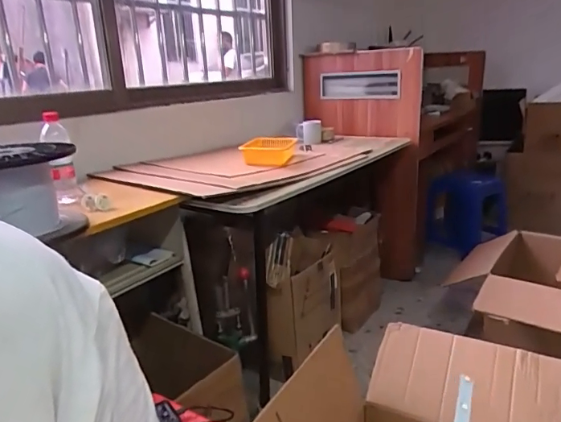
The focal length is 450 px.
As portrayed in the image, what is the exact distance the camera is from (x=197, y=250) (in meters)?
1.59

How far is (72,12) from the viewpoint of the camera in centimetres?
154.4

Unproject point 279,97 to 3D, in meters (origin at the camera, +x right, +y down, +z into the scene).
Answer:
(-0.006, -0.557, 2.207)

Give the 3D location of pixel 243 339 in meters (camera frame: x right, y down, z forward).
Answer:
(-0.119, 0.408, 1.424)

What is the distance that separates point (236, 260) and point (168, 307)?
278 mm

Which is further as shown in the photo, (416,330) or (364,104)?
(364,104)

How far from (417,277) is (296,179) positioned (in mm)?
1358

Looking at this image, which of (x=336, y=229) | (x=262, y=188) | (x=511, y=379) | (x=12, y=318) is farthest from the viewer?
(x=336, y=229)

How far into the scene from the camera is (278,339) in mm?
1554

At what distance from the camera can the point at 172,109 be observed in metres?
2.81

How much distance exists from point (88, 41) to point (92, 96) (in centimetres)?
20.5

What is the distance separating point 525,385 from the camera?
0.96 meters

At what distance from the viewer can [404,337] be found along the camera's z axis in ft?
3.65

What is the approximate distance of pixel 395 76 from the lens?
6.833ft

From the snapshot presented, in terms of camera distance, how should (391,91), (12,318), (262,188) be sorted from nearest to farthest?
(12,318) < (262,188) < (391,91)

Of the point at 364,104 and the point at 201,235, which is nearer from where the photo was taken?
the point at 201,235

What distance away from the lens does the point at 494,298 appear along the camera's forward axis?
60.87 inches

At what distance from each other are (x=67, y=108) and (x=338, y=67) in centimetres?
134.2

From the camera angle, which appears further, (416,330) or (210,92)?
(210,92)

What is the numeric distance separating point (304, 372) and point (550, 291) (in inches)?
43.14

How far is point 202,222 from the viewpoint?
1.54 meters

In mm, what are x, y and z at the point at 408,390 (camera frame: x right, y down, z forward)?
(310, 433, 1083)

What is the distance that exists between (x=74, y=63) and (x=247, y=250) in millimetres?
937
